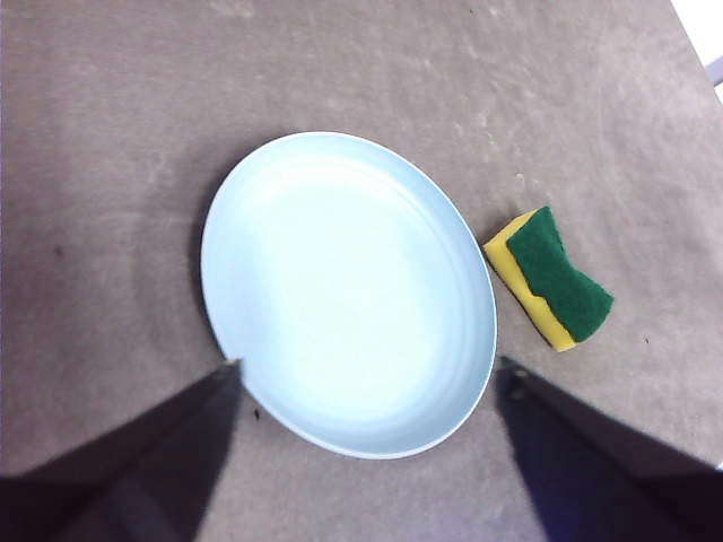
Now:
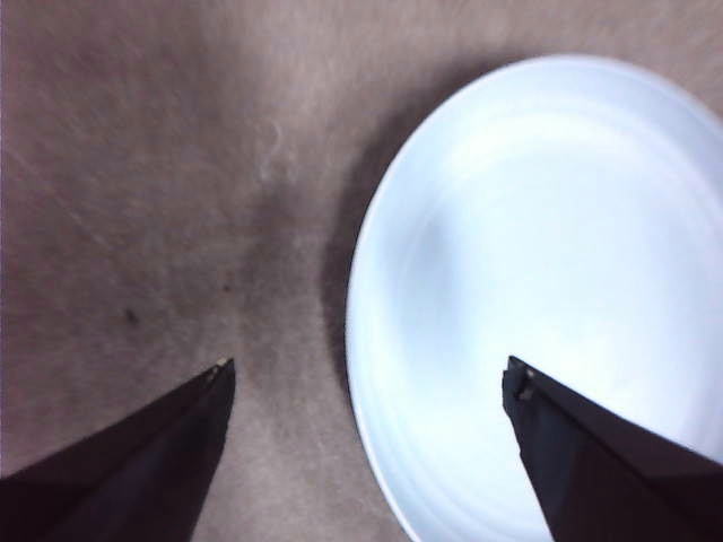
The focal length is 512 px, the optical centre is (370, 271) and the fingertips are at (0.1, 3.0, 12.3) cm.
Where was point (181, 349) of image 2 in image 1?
[90, 274]
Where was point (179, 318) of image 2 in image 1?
[89, 256]
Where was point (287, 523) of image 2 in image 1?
[157, 392]
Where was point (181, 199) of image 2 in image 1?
[96, 187]
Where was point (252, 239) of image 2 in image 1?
[141, 216]
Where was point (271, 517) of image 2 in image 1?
[146, 388]
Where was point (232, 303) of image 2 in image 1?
[126, 251]
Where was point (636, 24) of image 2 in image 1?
[389, 130]
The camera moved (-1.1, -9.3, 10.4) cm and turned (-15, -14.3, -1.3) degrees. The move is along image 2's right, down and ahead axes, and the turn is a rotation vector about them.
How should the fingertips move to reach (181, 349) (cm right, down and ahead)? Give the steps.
Match in image 1: (90, 274)
Lens distortion: small
Without the rotation = (90, 274) rotated by (15, 14.3, 1.3) degrees = (235, 138)
Disparity in y = 138 - 349 = -211 px
Pixels from centre = 138 - 271 = -133 px
Depth = (focal length * move down - pixels from centre * move ahead) / disparity = (512 * (-9.3) - (-133) * 10.4) / (-211) = (-4761.6 - (-1383.2)) / (-211) = -3378.4 / (-211) = 16.0 cm
Right of the camera = (x - centre x) * depth / focal length = (181 - 370) * 16.0 / 512 = -5.9 cm
Down from the camera = (y - centre y) * depth / focal length = (349 - 271) * 16.0 / 512 = 2.4 cm
From the fingertips = (right, down, depth) - fingertips = (-5.9, 2.4, 16.0) - (0.1, 3.0, 12.3) = (-6.0, -0.6, 3.7) cm
Would the fingertips close on that exact spot? no
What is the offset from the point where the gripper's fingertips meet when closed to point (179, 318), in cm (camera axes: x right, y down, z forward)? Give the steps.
Match in image 1: (89, 256)
Lens distortion: small
Without the rotation = (89, 256) rotated by (15, 14.3, 1.3) degrees = (232, 121)
Disparity in y = 121 - 318 = -197 px
Pixels from centre = 121 - 271 = -150 px
Depth = (focal length * move down - pixels from centre * move ahead) / disparity = (512 * (-9.3) - (-150) * 10.4) / (-197) = (-4761.6 - (-1560)) / (-197) = -3201.6 / (-197) = 16.3 cm
Right of the camera = (x - centre x) * depth / focal length = (179 - 370) * 16.3 / 512 = -6.1 cm
Down from the camera = (y - centre y) * depth / focal length = (318 - 271) * 16.3 / 512 = 1.5 cm
From the fingertips = (right, down, depth) - fingertips = (-6.1, 1.5, 16.3) - (0.1, 3.0, 12.3) = (-6.2, -1.5, 4.0) cm
Would the fingertips close on that exact spot? no
